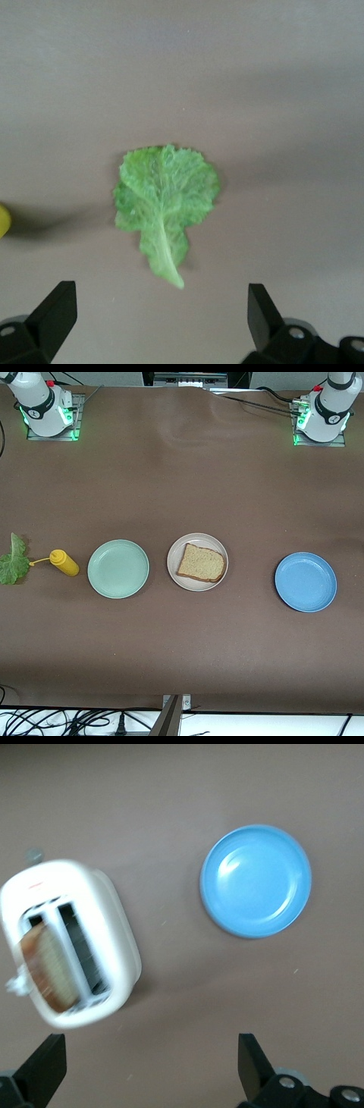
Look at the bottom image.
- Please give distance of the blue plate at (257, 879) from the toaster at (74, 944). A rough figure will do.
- 34 cm
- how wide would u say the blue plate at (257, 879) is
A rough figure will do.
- 20 cm
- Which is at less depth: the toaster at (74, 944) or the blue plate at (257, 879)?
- the toaster
